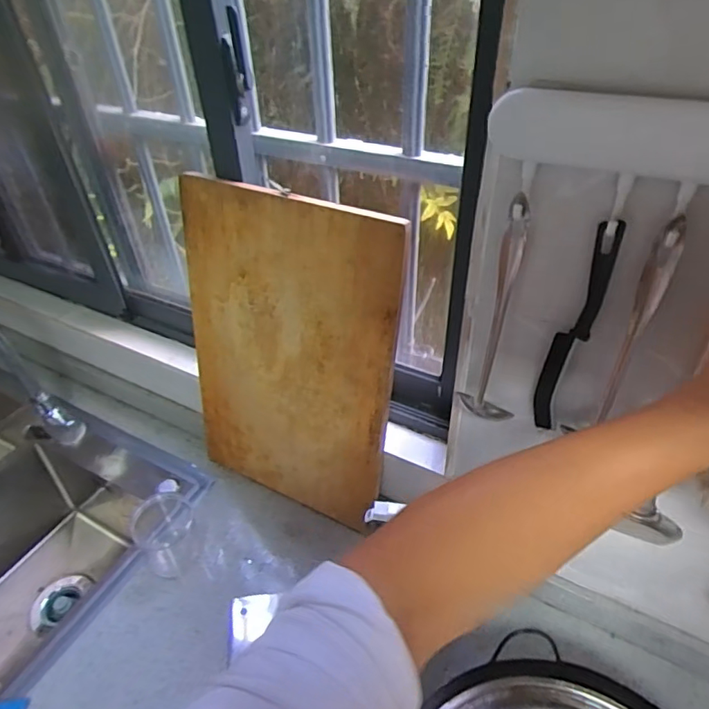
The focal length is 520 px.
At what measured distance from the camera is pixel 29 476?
3.392 ft

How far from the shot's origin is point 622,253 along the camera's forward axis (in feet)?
1.295

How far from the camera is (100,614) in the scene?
69.4 cm

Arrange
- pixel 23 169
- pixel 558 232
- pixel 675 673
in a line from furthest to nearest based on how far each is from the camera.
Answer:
pixel 23 169 > pixel 675 673 > pixel 558 232

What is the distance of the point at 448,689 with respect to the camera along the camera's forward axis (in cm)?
53.6

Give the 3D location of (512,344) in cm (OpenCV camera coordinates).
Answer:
(15.8, -1.0, 51.6)

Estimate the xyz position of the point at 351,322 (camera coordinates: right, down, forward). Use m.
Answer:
(-0.004, -0.039, 0.620)

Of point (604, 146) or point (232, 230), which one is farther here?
point (232, 230)

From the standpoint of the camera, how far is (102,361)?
891 mm

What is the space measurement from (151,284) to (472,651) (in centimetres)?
74.9

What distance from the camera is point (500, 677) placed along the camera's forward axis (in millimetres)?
536

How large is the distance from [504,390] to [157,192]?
0.622 metres

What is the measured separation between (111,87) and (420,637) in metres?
0.787

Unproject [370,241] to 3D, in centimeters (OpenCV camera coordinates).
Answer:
(1.8, -12.2, 56.0)

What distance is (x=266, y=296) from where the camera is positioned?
2.175ft

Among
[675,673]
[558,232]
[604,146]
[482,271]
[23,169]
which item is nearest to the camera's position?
[604,146]

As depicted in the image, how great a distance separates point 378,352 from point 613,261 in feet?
0.953

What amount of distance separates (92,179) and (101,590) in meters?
0.589

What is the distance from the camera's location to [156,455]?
1.016 meters

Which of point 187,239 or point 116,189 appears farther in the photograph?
point 116,189

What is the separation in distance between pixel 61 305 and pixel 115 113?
17.27 inches

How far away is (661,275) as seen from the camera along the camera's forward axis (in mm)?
383

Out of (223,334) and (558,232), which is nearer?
(558,232)
